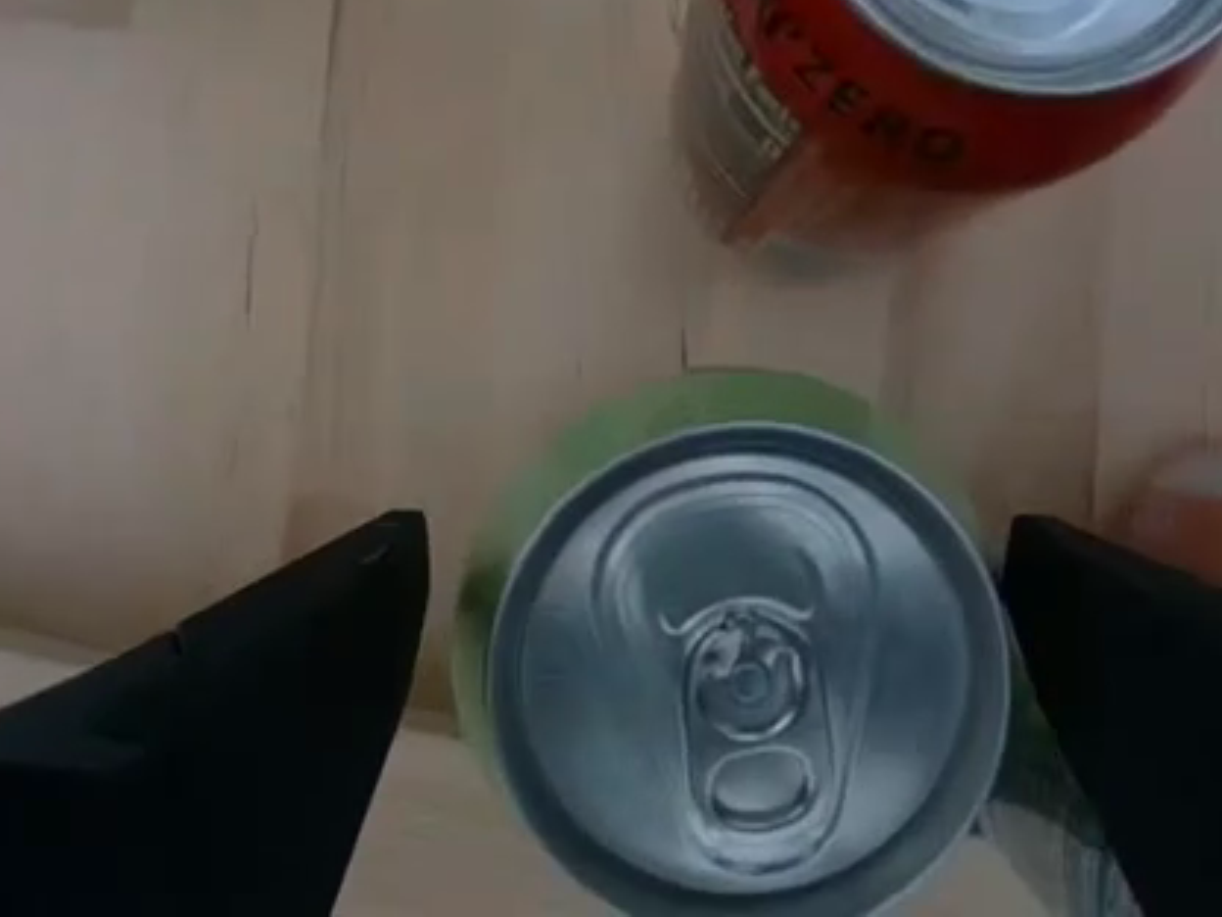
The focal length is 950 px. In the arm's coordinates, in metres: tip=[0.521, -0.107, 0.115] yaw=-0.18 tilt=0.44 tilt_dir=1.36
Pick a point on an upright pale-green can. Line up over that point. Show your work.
Upright pale-green can: at (741, 668)
Going straight down, the gripper lands at: (729, 563)
Offset right in the image ≈ 0.000 m
Offset up in the image ≈ -0.010 m
Image right, in the arm's axes = (cos(yaw), sin(yaw)) = (cos(-0.18), sin(-0.18)) = (0.984, -0.179)
Image up, in the arm's axes = (-sin(yaw), cos(yaw)) = (0.179, 0.984)
Move = offset right * image right + offset up * image up = 0.000 * (0.984, -0.179) + (-0.010) * (0.179, 0.984) = (-0.002, -0.010) m
New position = tip + move = (0.521, -0.107) + (-0.002, -0.010) = (0.519, -0.117) m
Distance to move = sqrt((-0.002)^2 + (-0.010)^2) = 0.010 m
Lined up before the move (within 0.02 m)? 0.010 < 0.02, so yes
